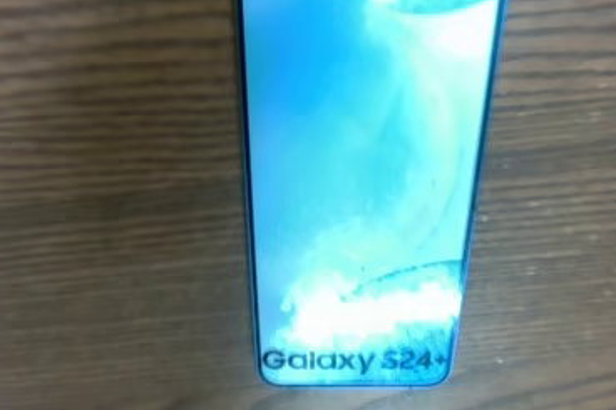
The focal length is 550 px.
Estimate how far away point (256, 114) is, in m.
0.164
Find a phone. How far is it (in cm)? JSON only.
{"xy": [369, 37], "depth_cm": 15.4}
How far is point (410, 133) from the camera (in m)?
0.167
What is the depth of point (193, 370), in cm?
21.7
